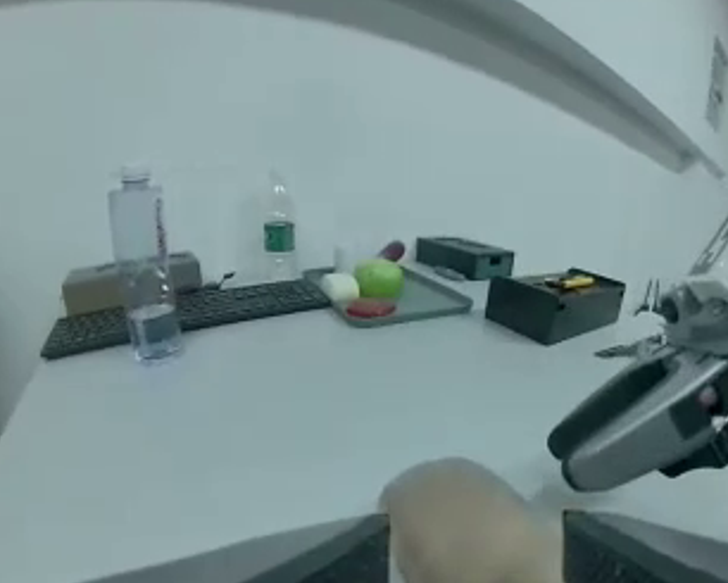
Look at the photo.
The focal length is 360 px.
- I want to know how far pixel [196, 308] is from the camera.
- About 593 millimetres.
- Which of these two is further from the camera: pixel [174, 536], pixel [617, 179]?
- Pixel [617, 179].
- Now determine: pixel [510, 86] or pixel [565, 170], which is farther from the camera?
- Pixel [565, 170].
- How far away does pixel [543, 503] sit from the point where this was shot?
- About 212 millimetres.
- What's the depth of pixel [686, 355] in this frame?
- About 144 millimetres.
